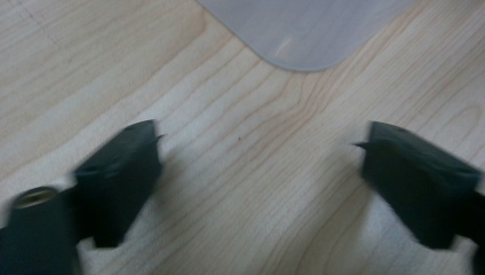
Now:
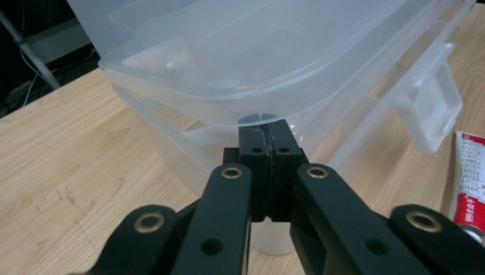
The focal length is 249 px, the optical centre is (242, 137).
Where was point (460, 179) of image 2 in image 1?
out of view
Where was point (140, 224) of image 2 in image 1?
on the gripper
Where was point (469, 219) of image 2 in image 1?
out of view
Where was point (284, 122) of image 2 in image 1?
out of view
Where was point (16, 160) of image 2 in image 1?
out of view
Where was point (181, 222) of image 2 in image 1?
on the gripper
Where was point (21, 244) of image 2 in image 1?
out of view
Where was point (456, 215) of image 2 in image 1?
out of view
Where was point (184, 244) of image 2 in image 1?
on the gripper
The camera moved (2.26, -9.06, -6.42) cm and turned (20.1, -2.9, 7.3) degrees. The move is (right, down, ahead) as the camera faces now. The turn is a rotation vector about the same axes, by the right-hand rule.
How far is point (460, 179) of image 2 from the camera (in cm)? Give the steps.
Match in image 1: out of view, so can't triangulate
Depth by eye ≈ 20.0 cm
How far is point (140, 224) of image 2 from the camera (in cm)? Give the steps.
Match in image 1: it moves with the camera, so can't triangulate
Depth by eye ≈ 5.9 cm
